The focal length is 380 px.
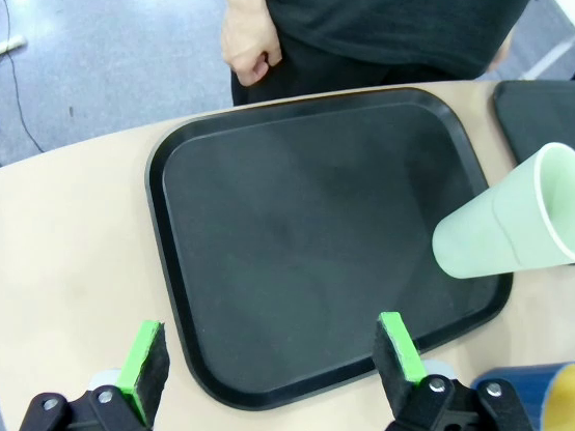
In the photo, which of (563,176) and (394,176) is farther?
(394,176)

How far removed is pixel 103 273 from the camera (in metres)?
0.299

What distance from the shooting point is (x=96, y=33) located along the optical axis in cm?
134.7

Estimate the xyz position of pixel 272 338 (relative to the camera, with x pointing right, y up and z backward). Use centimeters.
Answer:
(-1.2, -10.5, -30.9)

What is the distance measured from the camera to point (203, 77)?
137.1 centimetres

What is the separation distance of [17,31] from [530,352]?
2.080m

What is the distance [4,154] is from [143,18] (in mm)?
827

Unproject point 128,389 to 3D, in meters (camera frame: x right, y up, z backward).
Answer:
(-0.046, -0.051, -0.094)

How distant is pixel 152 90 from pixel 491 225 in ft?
4.400

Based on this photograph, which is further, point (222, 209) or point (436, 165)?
point (436, 165)

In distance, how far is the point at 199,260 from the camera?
315 mm

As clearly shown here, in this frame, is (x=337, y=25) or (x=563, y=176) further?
(x=337, y=25)

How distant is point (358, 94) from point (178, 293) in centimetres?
27.0

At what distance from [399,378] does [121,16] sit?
177.0 cm

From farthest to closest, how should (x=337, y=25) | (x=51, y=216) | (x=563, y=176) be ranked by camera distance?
1. (x=337, y=25)
2. (x=51, y=216)
3. (x=563, y=176)

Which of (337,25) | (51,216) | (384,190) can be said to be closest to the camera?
(51,216)

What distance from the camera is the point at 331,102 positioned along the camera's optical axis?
378 millimetres

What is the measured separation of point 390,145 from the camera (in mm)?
384

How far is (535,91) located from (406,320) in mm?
418

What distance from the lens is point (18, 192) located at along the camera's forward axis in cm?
30.0

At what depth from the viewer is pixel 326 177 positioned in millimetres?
359

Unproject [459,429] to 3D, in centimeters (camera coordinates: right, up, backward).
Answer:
(5.1, -6.2, -8.9)

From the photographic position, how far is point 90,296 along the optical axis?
291 millimetres
